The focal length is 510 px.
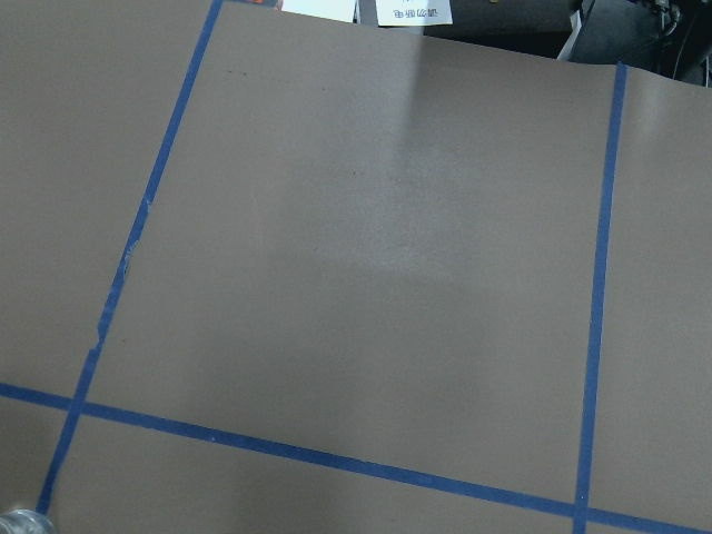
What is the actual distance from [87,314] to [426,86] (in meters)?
0.365

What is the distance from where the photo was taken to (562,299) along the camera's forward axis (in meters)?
0.438

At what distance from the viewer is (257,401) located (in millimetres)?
412

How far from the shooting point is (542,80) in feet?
1.616

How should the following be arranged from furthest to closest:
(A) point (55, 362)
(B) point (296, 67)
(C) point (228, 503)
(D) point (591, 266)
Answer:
(B) point (296, 67) > (D) point (591, 266) > (A) point (55, 362) > (C) point (228, 503)

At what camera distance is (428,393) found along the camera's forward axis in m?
0.416

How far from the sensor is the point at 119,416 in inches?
15.99

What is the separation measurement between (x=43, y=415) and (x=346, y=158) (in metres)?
0.328

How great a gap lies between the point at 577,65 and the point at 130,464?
53.0 cm

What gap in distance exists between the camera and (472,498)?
0.396 meters

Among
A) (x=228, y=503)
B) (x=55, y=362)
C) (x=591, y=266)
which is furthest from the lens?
(x=591, y=266)

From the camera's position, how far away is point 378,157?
1.542ft

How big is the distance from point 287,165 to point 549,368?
0.937 feet

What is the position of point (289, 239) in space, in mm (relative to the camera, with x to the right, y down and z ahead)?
(-59, -22, 448)

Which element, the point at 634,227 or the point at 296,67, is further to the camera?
the point at 296,67

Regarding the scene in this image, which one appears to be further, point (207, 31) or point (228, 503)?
point (207, 31)

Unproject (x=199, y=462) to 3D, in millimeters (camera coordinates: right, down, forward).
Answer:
(-122, 153, 398)

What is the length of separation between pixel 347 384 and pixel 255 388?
74 millimetres

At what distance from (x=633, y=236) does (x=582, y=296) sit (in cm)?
7.5

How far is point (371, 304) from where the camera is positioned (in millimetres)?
434

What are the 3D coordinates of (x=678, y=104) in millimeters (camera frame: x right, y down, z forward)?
(305, -154, 488)

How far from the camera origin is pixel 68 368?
41.6cm

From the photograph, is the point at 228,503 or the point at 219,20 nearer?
the point at 228,503
